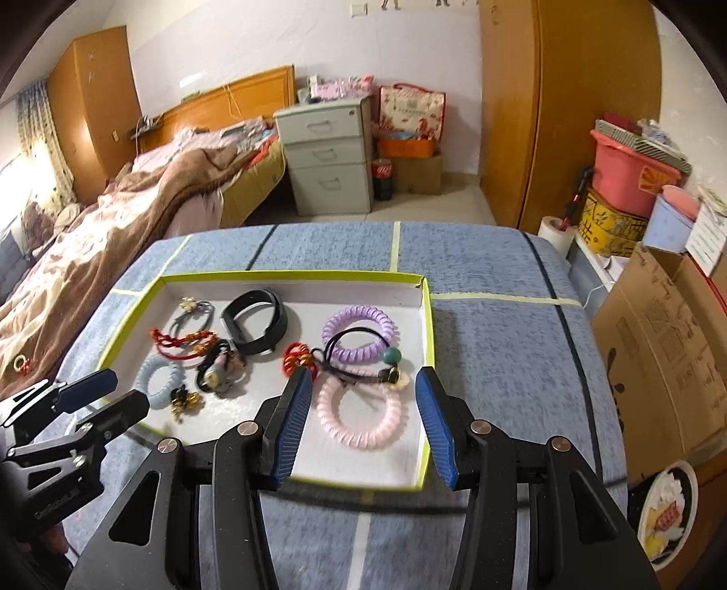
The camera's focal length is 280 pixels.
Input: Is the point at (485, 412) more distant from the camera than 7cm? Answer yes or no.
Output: Yes
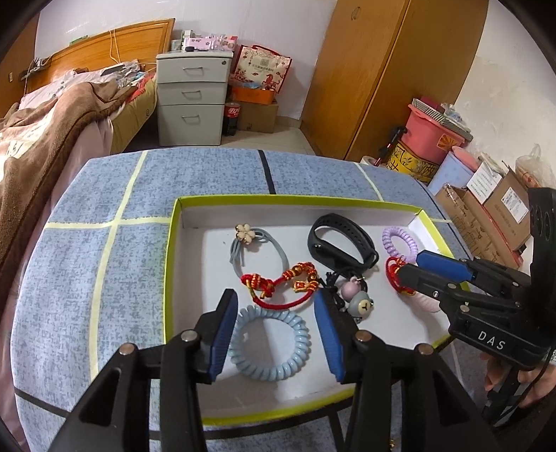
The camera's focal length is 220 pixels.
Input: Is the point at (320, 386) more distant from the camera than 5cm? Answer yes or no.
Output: Yes
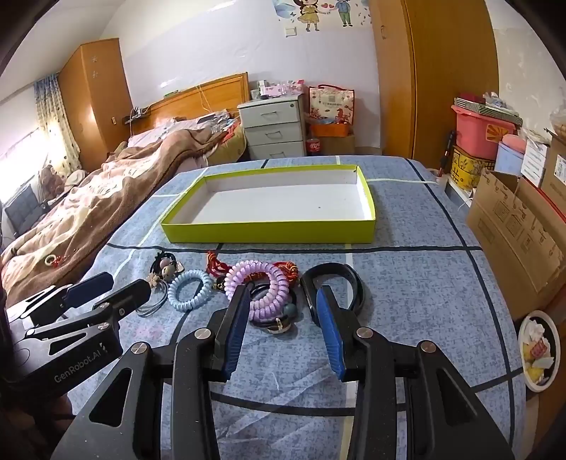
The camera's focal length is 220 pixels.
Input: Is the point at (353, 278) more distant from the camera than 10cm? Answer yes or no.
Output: Yes
